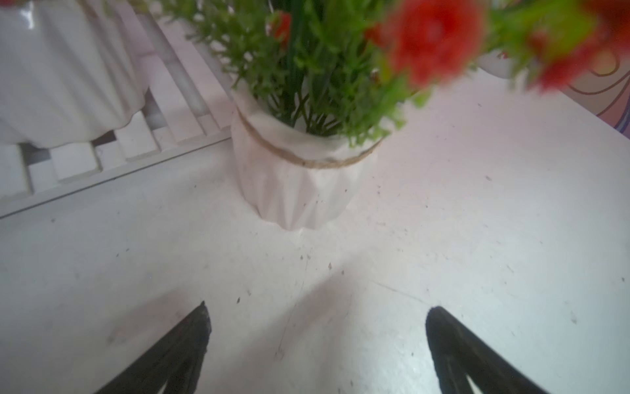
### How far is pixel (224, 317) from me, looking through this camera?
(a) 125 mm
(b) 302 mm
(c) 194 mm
a

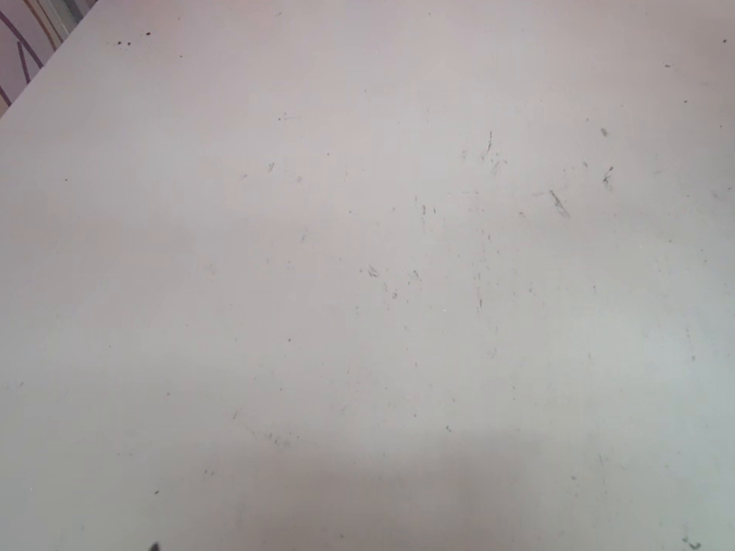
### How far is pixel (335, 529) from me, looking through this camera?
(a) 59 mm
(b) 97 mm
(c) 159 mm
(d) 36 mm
c

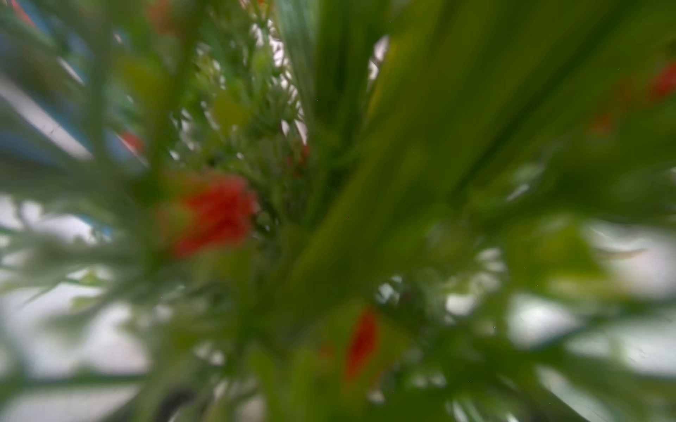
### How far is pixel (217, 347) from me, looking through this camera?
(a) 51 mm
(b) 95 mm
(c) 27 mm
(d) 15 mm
b

